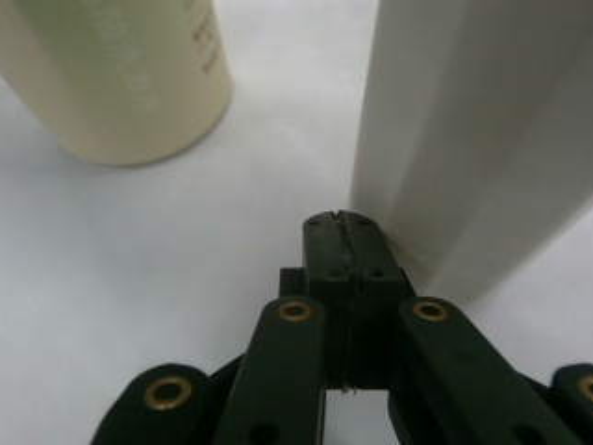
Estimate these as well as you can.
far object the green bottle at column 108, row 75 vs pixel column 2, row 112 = Pixel column 2, row 112.
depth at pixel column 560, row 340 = 4.7 inches.
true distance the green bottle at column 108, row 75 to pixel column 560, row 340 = 6.2 inches.
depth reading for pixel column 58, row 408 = 4.7 inches.
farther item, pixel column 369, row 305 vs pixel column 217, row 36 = Pixel column 217, row 36.
